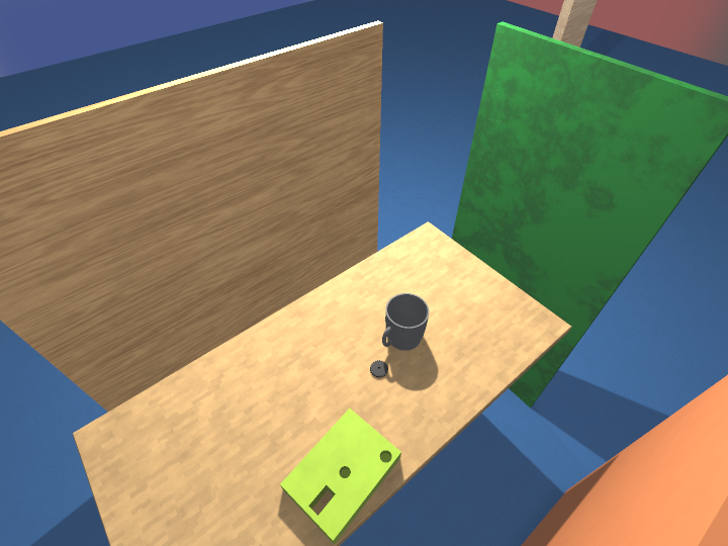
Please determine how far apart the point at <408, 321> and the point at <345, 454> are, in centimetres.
36 centimeters

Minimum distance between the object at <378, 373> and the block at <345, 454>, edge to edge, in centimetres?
10 centimeters

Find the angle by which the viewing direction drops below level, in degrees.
49°

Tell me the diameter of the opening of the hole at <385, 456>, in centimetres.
2 centimeters

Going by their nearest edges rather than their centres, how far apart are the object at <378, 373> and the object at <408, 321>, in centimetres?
3 centimeters

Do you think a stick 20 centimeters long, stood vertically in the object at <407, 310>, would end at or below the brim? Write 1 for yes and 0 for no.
0

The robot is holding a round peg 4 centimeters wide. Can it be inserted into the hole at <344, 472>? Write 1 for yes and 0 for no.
0

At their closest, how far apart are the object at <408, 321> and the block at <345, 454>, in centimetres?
16 centimeters

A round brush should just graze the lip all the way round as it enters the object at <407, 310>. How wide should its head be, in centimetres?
9 centimeters

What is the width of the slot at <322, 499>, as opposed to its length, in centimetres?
2 centimeters

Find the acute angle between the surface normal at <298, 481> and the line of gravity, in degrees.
0°

